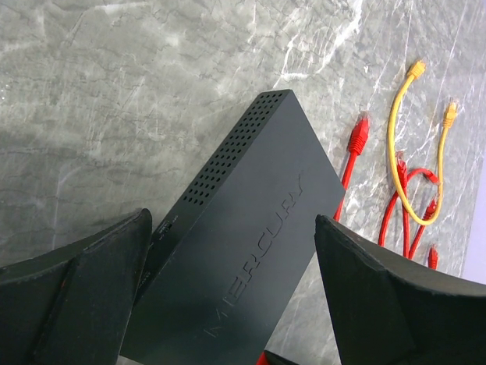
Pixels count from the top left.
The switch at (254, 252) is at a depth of 171 millimeters.
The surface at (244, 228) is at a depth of 164 millimeters.
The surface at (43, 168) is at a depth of 122 millimeters.
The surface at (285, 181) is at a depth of 183 millimeters.
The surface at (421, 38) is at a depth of 364 millimeters.
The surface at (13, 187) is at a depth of 116 millimeters.
